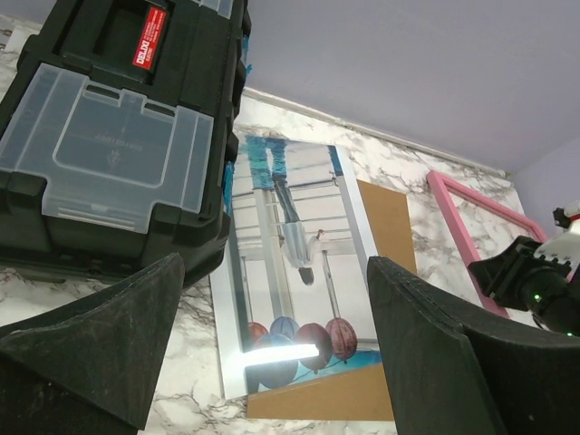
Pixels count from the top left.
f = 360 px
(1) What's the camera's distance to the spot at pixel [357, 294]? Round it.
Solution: 57 cm.
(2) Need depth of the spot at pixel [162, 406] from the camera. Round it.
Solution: 39 cm.
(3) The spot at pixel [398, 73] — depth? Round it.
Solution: 64 cm.
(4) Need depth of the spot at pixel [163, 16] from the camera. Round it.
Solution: 36 cm.
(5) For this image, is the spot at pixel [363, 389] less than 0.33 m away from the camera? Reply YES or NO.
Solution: NO.
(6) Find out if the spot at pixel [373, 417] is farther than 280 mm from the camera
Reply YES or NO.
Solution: YES.
